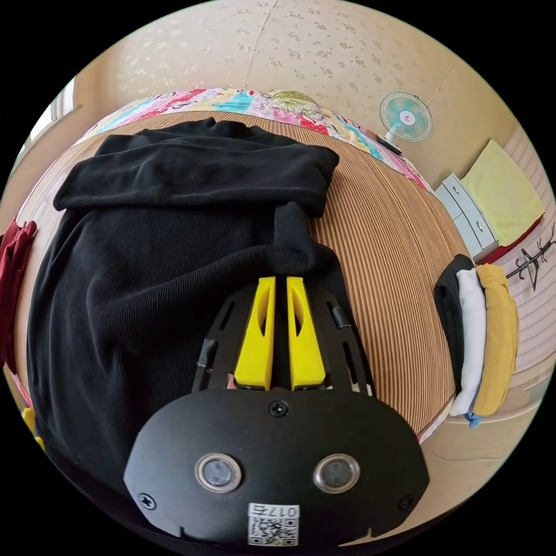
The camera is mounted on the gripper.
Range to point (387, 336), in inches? around 7 inches
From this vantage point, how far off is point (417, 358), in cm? around 18 centimetres
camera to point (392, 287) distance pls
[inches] around 8 inches
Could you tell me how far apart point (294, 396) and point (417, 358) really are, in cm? around 26 centimetres
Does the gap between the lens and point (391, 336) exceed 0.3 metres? no
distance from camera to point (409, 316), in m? around 0.21 metres
